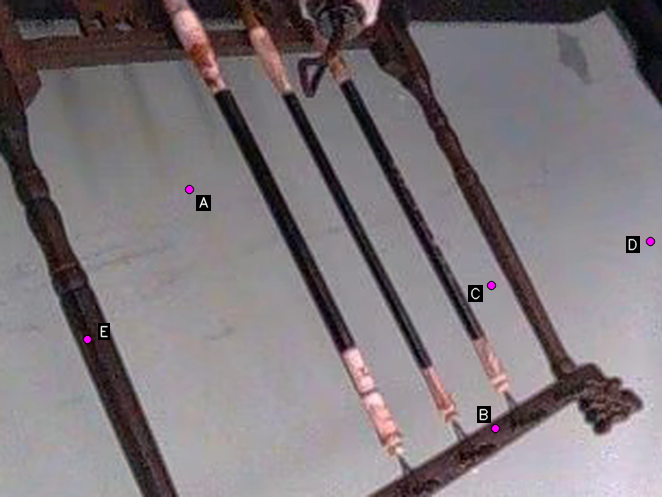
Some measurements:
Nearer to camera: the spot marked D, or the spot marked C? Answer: The spot marked C.
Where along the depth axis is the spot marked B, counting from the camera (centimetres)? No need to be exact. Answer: 42 centimetres.
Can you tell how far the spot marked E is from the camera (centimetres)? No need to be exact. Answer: 33 centimetres.
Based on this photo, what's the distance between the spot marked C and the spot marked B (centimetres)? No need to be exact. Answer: 25 centimetres.
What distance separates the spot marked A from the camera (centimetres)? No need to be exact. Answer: 54 centimetres.
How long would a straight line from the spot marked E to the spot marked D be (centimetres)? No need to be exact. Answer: 68 centimetres.
